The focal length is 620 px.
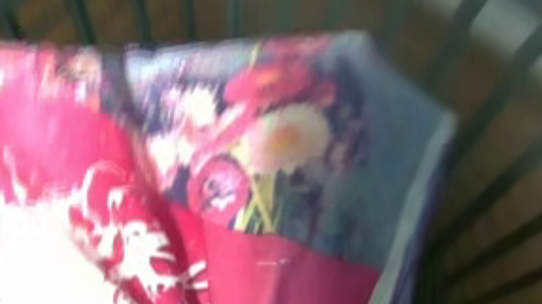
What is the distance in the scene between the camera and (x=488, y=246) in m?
0.379

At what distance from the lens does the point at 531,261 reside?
0.333m

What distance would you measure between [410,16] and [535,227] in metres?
0.132

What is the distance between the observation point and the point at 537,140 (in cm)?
32.2

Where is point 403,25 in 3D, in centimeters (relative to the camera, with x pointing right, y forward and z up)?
(7.1, 34.0, 6.8)

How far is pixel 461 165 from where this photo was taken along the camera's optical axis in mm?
377

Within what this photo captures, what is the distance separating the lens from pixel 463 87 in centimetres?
33.8

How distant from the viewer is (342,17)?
0.366m

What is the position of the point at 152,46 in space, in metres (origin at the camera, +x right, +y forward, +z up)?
(-0.073, 0.375, 0.064)

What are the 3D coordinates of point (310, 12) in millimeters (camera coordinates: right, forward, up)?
(23, 381, 85)

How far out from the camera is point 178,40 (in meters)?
0.395

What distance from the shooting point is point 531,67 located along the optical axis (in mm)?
302

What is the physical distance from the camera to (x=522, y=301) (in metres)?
0.316
